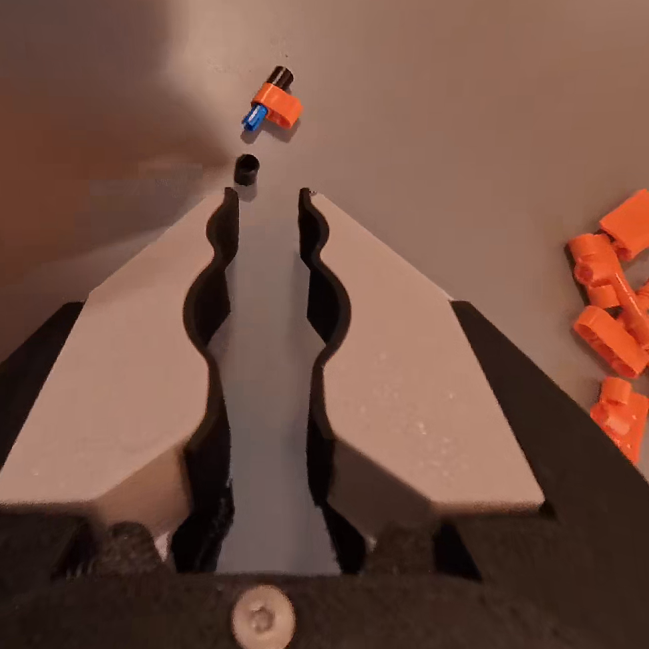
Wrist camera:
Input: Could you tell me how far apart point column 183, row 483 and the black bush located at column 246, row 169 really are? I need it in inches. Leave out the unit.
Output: 4.4
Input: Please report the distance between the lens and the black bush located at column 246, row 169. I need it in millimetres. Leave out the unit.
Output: 160
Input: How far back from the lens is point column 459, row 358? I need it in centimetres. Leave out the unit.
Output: 8.7
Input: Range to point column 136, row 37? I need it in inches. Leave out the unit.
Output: 6.3
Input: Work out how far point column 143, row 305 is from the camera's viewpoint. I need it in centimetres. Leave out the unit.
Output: 9.0
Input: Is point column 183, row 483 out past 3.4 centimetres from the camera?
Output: yes
